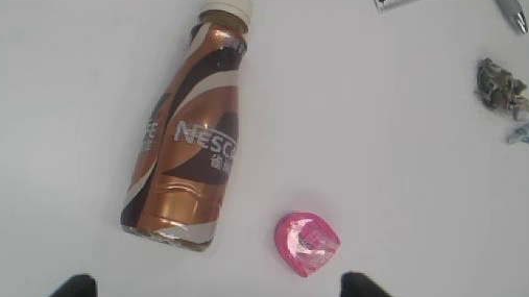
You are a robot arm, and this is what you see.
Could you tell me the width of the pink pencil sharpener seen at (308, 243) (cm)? roughly 3.8 cm
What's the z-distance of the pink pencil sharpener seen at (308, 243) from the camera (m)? roughly 0.341 m
